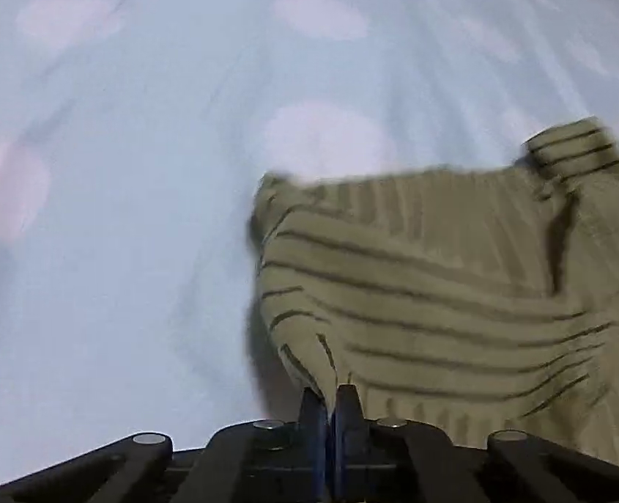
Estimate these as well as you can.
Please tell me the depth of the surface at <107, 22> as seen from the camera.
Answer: 27.7 centimetres
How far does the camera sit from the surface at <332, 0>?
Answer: 36.6 centimetres
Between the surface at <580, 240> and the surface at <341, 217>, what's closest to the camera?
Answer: The surface at <341, 217>
